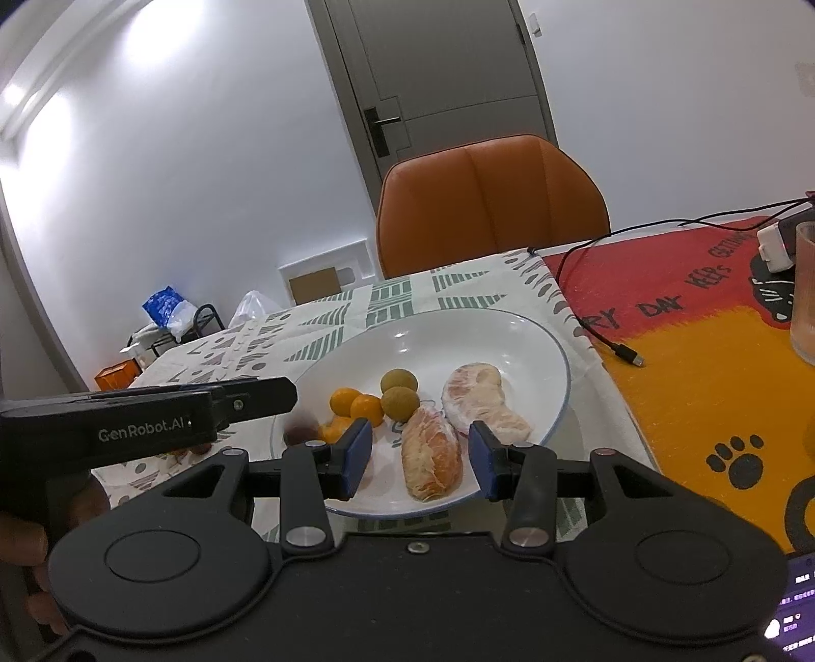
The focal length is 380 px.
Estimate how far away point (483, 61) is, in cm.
133.8
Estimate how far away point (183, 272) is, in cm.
180.6
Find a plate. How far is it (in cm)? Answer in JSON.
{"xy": [426, 343], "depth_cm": 32.9}
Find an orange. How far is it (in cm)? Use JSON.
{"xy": [366, 405], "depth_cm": 26.5}
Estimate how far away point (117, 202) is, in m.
1.58
